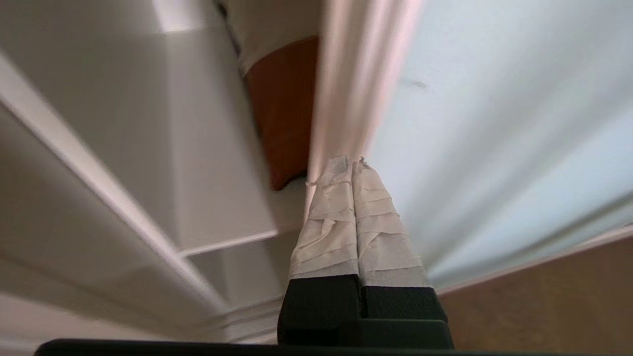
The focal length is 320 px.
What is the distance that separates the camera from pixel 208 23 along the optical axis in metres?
0.631
